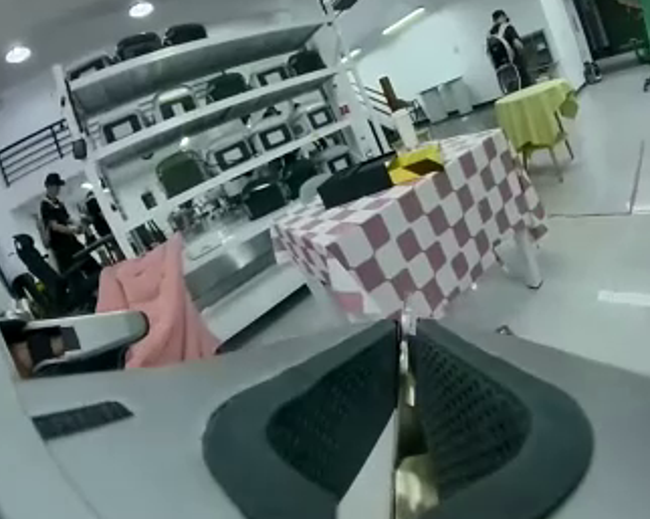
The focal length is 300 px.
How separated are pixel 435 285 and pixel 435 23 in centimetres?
575.1

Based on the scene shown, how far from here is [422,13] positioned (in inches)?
169.03

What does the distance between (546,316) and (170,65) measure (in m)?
2.617

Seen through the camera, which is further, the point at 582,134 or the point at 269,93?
the point at 582,134

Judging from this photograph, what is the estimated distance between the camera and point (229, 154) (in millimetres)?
2099

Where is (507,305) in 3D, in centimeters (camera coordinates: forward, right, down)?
(126.7, 81.5, 25.4)

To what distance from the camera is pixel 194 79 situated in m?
2.258

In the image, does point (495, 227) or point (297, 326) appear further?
point (297, 326)

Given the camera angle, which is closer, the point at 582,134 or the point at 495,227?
the point at 495,227

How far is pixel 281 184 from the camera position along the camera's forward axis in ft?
7.431

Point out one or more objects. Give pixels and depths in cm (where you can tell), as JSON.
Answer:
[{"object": "brassy glint", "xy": [410, 489]}, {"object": "checked table", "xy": [435, 245], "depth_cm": 87.9}]

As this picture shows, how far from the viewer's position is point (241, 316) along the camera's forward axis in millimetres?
2224

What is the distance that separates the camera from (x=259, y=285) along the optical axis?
99.60 inches

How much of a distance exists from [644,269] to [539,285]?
485 mm

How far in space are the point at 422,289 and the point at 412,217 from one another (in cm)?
22.1

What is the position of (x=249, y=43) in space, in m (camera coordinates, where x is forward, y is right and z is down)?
(1.924, -0.650, -1.531)

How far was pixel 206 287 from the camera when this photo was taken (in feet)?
9.040

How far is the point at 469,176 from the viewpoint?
35.06 inches
